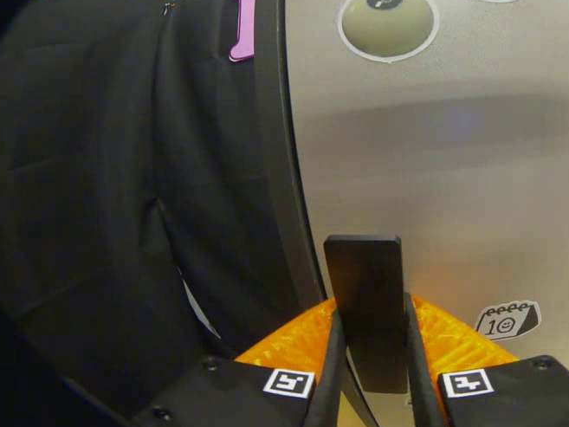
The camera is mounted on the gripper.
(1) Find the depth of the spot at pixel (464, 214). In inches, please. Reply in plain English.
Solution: Its depth is about 4.5 inches.
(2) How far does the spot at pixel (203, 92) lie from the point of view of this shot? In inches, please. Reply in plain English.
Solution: Its depth is about 25.9 inches.
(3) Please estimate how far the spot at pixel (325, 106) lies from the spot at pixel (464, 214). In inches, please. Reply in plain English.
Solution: Estimated: 3.7 inches.
